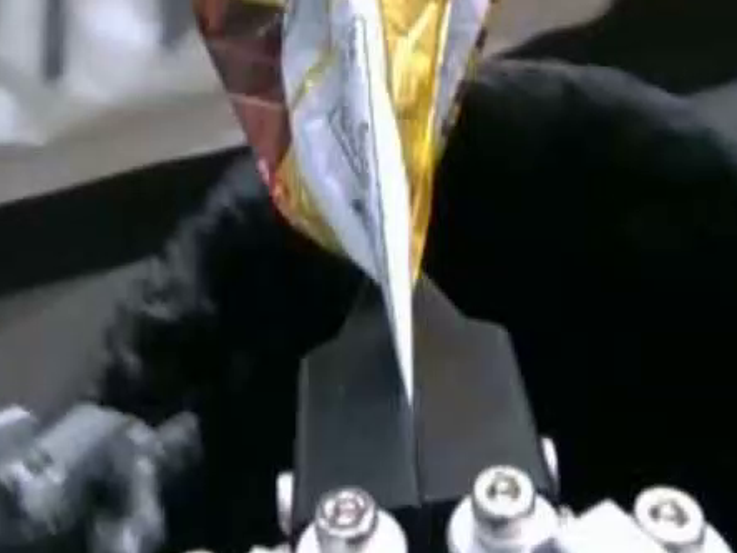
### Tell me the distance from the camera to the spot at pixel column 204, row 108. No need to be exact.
About 22 inches.

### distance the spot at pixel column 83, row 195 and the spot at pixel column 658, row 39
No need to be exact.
Roughly 20 inches in a straight line.

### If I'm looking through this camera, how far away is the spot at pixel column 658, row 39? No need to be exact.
Roughly 30 inches from the viewpoint.

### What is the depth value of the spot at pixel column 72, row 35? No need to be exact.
The camera is 19 inches from the spot at pixel column 72, row 35.

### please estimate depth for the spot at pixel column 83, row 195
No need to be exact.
Roughly 23 inches.

